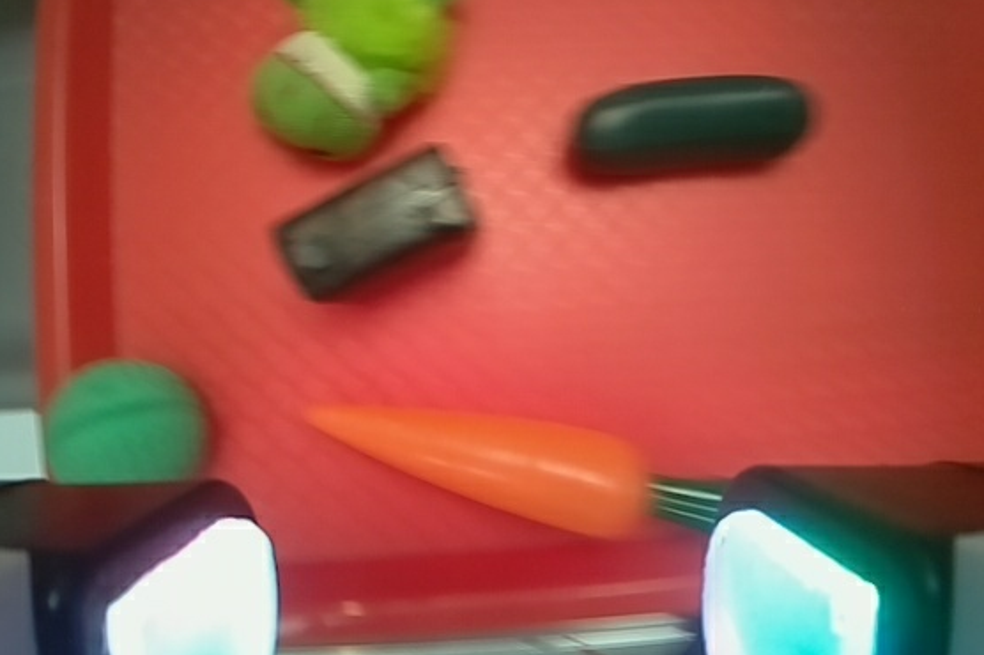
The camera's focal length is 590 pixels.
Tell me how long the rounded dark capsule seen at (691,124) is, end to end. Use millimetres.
72 mm end to end.
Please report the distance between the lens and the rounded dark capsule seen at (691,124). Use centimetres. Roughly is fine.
17 cm from the camera.
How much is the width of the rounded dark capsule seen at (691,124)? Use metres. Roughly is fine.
Somewhere near 0.03 m.
